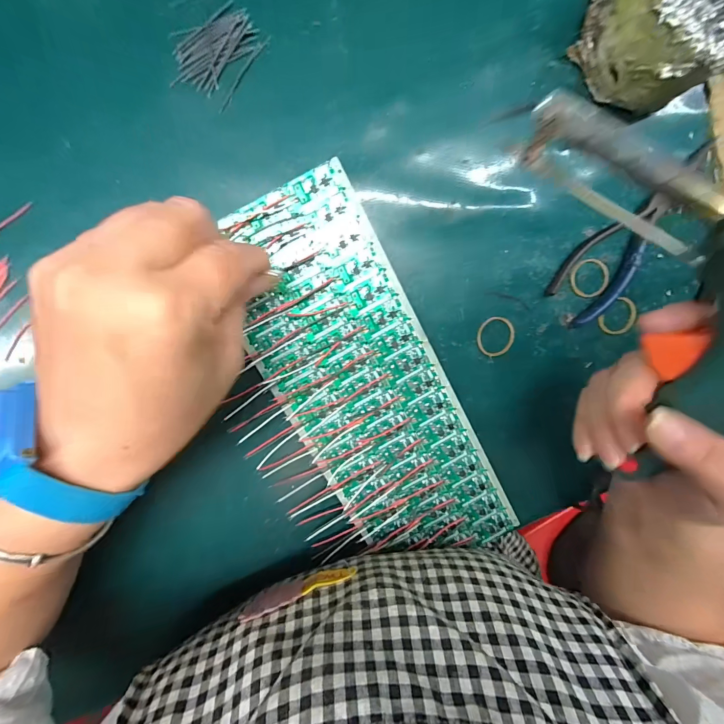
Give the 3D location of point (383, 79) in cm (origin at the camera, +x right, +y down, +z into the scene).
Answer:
(1.4, -18.6, 22.8)

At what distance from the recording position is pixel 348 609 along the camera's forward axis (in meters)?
0.191

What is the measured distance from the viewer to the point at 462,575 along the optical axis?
0.216m

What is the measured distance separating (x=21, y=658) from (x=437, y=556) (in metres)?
0.244

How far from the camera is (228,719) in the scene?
0.528 feet

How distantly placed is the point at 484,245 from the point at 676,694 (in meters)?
0.272

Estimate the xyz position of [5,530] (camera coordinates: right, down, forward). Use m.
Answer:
(-0.152, 0.072, 0.147)

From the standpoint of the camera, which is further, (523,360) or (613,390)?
(523,360)

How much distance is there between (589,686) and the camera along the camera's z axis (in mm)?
167

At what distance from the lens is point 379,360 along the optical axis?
0.249m

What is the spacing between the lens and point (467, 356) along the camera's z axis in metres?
0.268

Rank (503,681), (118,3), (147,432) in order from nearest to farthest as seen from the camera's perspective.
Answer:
(147,432) → (503,681) → (118,3)

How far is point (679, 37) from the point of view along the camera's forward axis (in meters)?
0.188

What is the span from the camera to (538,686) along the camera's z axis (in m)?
0.166

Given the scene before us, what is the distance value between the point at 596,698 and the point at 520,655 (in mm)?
34

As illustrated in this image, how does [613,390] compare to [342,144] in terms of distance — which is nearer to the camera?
[613,390]

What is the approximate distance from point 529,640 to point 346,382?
178mm

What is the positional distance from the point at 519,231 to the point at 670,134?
13.5 centimetres

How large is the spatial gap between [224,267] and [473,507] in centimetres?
25.4

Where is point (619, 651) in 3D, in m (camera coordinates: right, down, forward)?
(0.138, 0.155, 0.186)

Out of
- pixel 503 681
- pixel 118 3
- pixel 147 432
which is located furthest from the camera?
pixel 118 3

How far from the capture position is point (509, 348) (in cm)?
26.7
